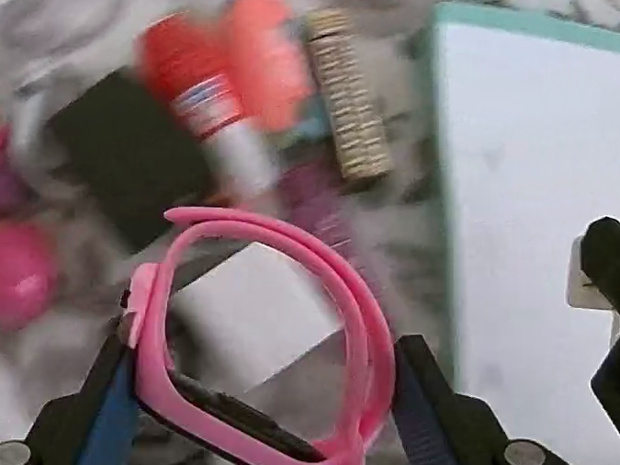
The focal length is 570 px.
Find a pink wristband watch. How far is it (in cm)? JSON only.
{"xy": [244, 436], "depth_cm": 10.3}
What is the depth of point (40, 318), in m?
0.207
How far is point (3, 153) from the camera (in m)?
0.198
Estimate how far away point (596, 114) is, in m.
0.254
